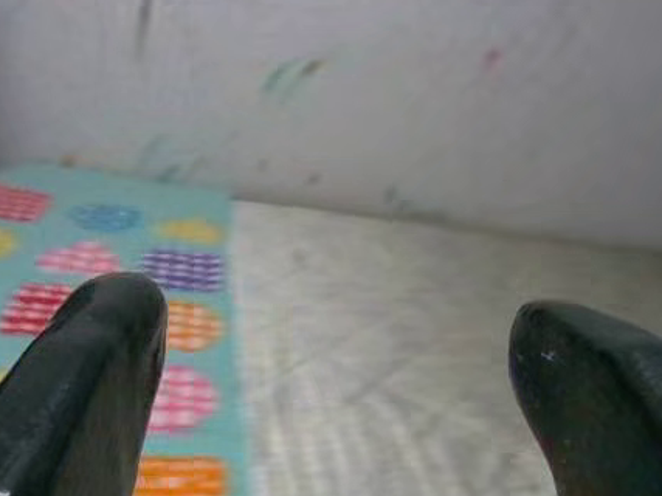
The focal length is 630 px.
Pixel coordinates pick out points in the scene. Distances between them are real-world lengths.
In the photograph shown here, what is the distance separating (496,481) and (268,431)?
0.818ft

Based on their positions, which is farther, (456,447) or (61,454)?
(456,447)

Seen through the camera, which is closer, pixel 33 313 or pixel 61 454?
pixel 61 454

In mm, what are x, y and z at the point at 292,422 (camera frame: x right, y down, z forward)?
(-43, 194, 688)

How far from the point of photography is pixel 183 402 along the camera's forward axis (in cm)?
68.0

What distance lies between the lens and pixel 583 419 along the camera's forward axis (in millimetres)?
81

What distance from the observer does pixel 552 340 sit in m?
0.090

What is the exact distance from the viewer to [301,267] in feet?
3.494

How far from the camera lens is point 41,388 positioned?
0.214ft

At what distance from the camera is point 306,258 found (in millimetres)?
1110

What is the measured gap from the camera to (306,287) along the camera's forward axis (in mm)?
999

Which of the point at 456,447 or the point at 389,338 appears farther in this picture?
the point at 389,338

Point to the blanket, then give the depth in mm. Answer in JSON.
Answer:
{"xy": [30, 310], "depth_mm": 773}

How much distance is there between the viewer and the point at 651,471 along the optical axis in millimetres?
67

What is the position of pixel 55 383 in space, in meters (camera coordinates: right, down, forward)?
(-0.030, 0.015, 0.066)

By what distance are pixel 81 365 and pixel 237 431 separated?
2.029ft

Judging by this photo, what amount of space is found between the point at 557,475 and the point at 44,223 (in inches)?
40.60

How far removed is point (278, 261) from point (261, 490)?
529 mm
